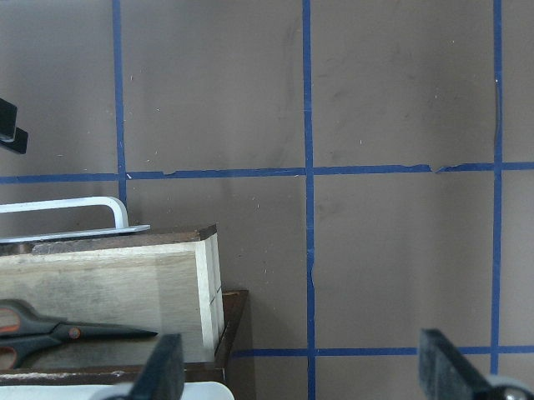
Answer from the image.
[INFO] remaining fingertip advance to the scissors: 22 cm.
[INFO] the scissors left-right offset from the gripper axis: Left: 26 cm.
